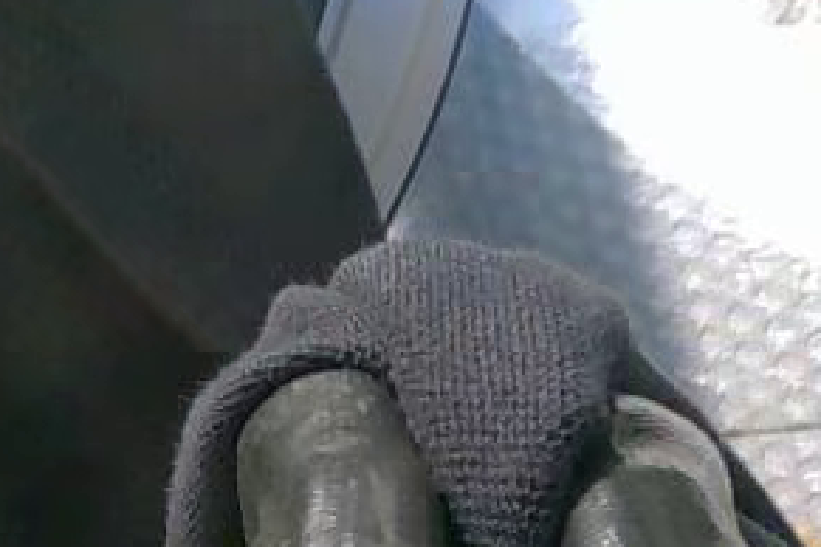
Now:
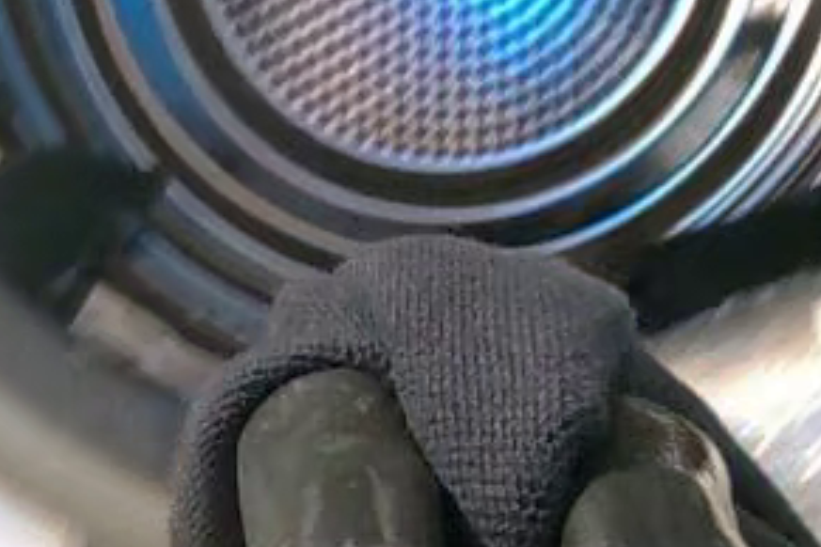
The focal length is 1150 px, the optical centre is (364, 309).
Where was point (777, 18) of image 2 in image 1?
out of view
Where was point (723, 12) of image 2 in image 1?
out of view
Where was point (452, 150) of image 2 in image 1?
out of view
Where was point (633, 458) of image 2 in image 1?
on the gripper
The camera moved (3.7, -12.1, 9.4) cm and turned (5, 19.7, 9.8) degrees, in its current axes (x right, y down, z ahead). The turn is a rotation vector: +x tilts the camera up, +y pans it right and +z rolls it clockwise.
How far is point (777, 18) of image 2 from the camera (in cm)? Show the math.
Match in image 1: out of view, so can't triangulate
Estimated depth ~ 70.0 cm
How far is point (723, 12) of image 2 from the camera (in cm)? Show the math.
Match in image 1: out of view, so can't triangulate
Estimated depth ~ 71.5 cm
